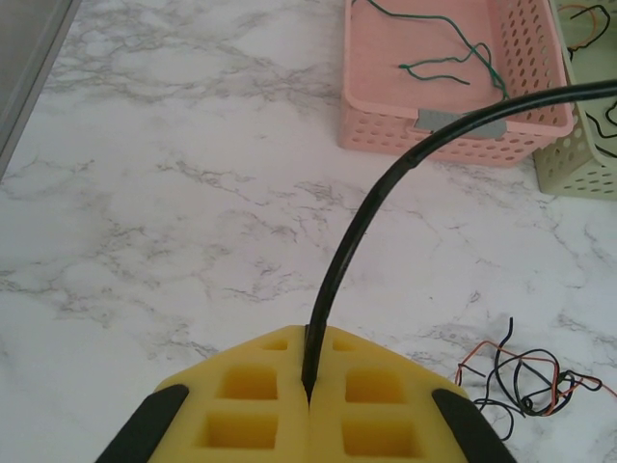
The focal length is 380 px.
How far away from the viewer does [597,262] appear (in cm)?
37.7

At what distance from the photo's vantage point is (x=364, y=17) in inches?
18.46

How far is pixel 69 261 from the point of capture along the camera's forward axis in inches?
13.21

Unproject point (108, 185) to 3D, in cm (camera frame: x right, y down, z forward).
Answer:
(-19.4, -4.4, 36.5)

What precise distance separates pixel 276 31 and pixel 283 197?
22.6 cm

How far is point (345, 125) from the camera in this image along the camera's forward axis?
36.0cm

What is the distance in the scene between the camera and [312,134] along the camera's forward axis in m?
0.41

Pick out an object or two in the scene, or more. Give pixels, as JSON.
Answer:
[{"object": "black cable", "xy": [386, 193]}, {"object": "green cable", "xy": [473, 50]}]

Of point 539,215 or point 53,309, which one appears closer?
point 53,309

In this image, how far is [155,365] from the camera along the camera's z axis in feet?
1.02

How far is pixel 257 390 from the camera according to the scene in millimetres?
73

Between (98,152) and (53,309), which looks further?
(98,152)

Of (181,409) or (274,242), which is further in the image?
(274,242)

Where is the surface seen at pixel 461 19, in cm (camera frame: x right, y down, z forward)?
(20.0, -27.3, 48.3)

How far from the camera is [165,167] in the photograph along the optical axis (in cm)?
37.7

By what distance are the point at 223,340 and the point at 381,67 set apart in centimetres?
35.0

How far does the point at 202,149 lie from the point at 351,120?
155 mm

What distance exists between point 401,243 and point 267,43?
0.29 meters
